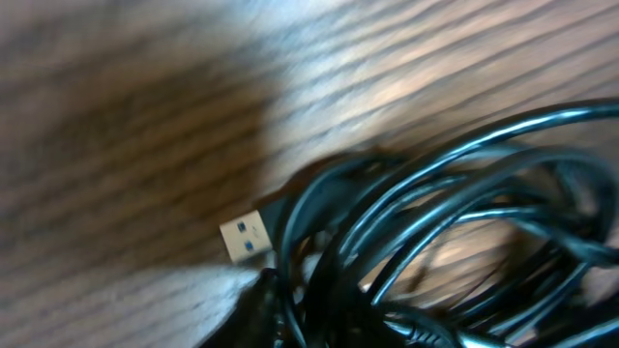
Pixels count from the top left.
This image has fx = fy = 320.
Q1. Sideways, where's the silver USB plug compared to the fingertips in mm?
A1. 19 mm to the left

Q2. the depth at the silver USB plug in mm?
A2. 98 mm

